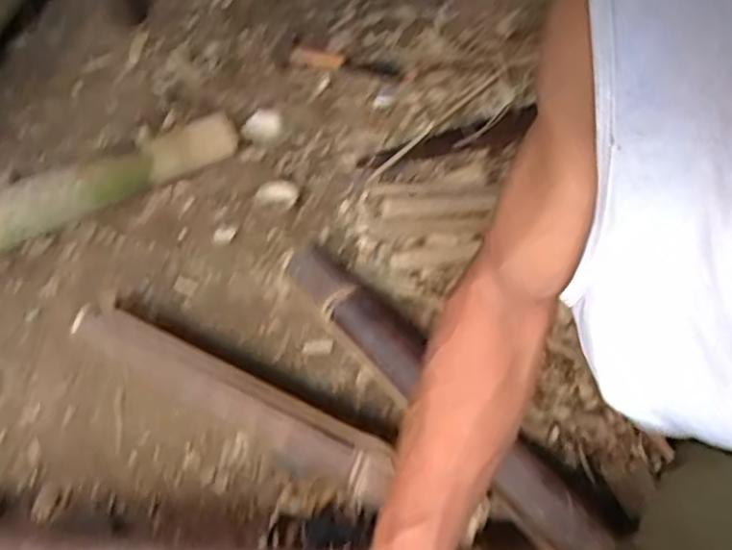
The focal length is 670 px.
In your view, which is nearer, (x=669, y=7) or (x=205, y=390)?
(x=669, y=7)

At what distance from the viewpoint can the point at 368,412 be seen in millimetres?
699

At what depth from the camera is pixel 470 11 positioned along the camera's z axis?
4.056 ft

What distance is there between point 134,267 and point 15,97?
0.44 meters

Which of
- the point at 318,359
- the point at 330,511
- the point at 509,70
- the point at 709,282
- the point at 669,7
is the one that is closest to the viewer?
the point at 669,7

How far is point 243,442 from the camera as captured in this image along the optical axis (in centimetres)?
66.0

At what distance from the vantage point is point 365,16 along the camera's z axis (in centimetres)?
123.8

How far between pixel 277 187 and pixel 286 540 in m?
0.48

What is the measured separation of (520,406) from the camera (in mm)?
441

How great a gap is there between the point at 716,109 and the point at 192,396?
56.7cm

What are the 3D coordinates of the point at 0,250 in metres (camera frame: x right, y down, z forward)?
(-0.456, -0.031, 0.840)

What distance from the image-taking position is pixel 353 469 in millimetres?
602

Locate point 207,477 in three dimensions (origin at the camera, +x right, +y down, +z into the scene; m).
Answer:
(-0.155, 0.197, 0.657)

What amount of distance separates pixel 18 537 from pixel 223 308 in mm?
331

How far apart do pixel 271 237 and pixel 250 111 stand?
0.29 metres

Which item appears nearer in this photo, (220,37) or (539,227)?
(539,227)

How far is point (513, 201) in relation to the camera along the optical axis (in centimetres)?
38.5

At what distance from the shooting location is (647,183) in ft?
0.94

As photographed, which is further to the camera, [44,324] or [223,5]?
[223,5]

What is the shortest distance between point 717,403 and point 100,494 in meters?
0.55

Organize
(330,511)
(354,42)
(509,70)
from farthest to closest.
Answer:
(354,42) > (509,70) > (330,511)

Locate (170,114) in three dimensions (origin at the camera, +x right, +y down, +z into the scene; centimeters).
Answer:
(-30.3, -24.8, 104.5)

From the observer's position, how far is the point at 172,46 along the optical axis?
3.945ft
